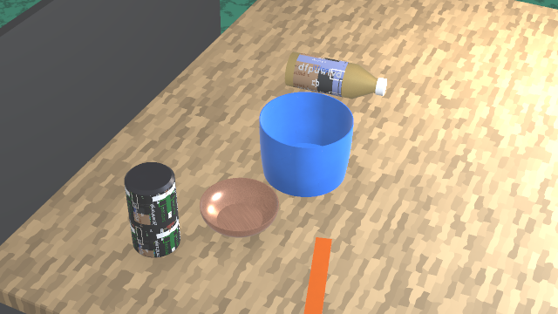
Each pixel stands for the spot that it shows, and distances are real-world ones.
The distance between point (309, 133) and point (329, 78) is 13 centimeters.
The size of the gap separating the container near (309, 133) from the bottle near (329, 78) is 12 centimeters.
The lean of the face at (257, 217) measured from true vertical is 89 deg.
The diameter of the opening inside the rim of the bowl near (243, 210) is 11 centimeters.
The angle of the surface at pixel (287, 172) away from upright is 3 deg.
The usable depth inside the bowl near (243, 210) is 3 centimeters.
